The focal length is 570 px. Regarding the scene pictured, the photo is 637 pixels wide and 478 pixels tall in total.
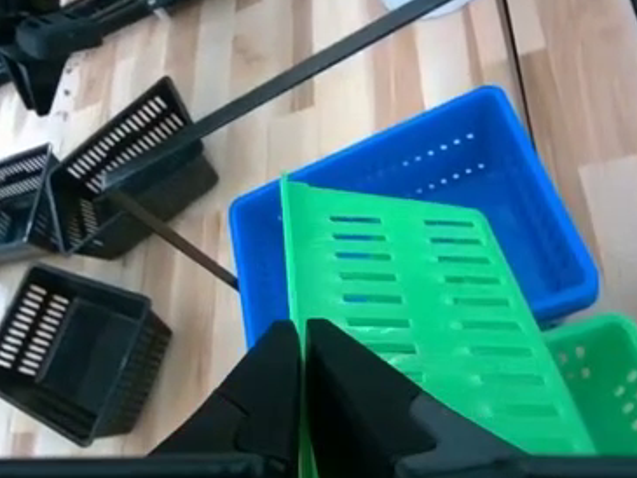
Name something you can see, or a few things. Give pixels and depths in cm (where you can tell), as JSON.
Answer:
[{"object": "blue basket", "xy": [451, 191], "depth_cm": 33.8}, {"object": "tilted green basket", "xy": [433, 330]}]

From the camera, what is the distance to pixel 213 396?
0.072 m

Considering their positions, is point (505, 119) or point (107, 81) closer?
point (505, 119)

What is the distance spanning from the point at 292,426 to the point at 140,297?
14.48 inches

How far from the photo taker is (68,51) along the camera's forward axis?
0.406m

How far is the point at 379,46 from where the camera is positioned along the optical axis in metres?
0.494

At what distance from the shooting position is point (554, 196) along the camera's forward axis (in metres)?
0.254

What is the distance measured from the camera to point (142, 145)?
0.536m

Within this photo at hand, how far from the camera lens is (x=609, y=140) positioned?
1.248 feet

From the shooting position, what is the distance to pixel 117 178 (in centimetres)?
27.7

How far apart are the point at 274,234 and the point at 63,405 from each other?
0.258 meters

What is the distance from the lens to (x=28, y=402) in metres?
0.424

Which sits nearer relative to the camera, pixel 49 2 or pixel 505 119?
pixel 505 119

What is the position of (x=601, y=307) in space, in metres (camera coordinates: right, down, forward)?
(0.156, 0.039, 0.337)

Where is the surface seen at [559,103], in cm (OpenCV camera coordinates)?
(16.0, -9.1, 40.6)

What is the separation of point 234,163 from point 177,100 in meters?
0.077

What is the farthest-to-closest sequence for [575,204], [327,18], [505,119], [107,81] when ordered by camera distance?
[107,81] > [327,18] > [575,204] > [505,119]

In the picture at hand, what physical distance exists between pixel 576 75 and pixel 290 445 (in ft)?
1.349
